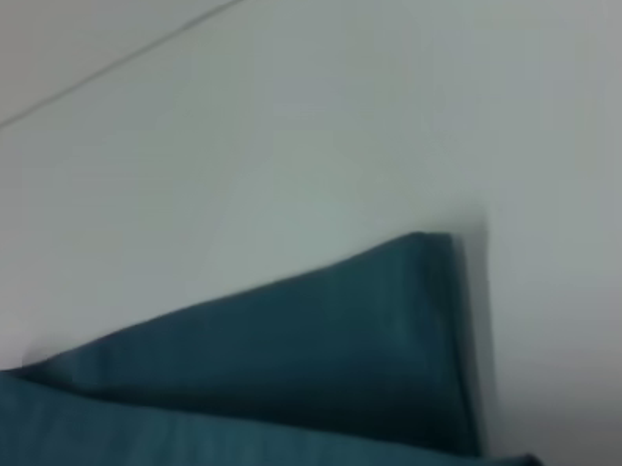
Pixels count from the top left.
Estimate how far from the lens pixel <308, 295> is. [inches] 11.8 in
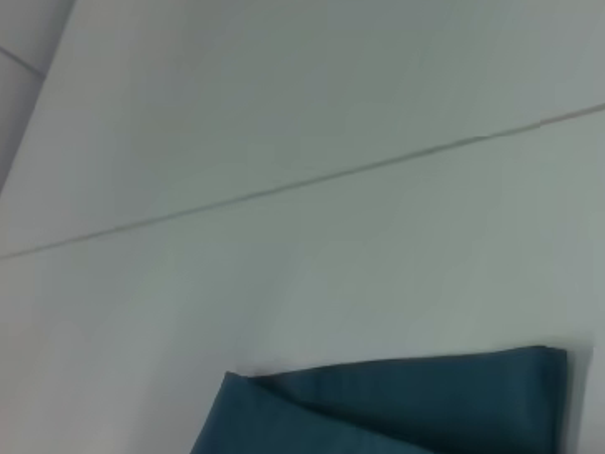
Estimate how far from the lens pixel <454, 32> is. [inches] 23.2 in
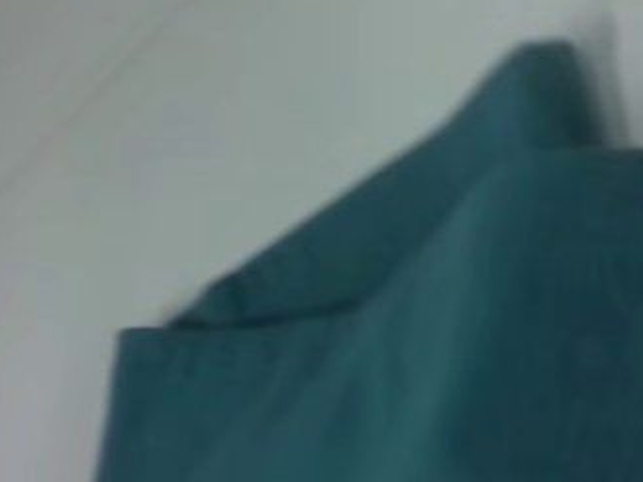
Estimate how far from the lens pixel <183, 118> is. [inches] 18.0 in
